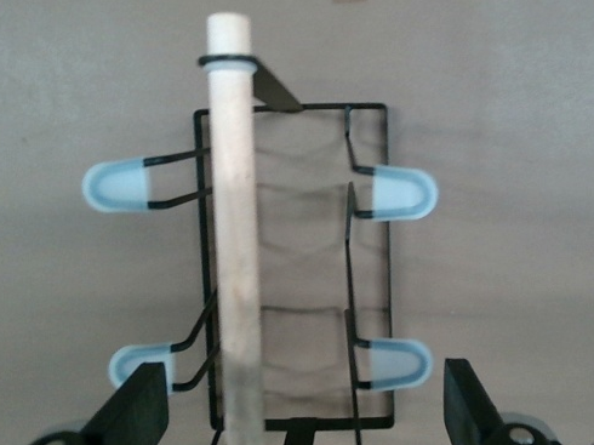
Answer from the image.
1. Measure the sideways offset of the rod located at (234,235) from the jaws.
Lining my fingers up with the rod located at (234,235) takes a sideways move of 24mm to the left.
